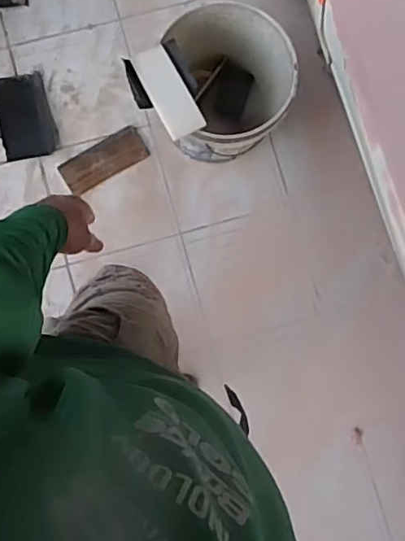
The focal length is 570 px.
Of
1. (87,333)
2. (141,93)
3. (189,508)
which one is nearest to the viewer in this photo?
(189,508)

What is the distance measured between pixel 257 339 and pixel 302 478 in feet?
1.264

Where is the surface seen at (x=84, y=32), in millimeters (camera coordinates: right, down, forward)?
(-329, -668, 1563)

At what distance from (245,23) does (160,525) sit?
123.6 cm

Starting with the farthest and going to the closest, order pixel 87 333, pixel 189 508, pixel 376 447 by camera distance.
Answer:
pixel 376 447, pixel 87 333, pixel 189 508

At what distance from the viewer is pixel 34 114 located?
1.529 metres

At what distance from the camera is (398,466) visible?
152.1cm

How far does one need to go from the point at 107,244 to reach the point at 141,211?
13.1 centimetres

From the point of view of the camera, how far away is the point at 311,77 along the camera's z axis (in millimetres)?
1433

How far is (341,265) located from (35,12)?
1.104m

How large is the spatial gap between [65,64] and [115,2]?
0.228 metres

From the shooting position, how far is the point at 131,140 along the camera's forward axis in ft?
5.064

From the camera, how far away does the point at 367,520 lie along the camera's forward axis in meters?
1.530

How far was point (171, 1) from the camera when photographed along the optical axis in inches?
62.17

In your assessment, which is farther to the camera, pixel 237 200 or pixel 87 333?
pixel 237 200

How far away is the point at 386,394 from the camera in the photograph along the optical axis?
5.060 feet

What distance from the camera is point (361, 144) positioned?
48.74 inches

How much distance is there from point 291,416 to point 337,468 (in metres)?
0.177

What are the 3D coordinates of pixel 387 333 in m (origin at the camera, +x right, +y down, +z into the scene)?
(0.495, 0.169, 1.547)

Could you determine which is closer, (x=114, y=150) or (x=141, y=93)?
(x=141, y=93)

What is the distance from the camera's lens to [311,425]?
1.565 meters

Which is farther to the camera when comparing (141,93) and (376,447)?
(376,447)

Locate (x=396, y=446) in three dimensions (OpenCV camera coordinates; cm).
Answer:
(50.8, 46.0, 152.7)
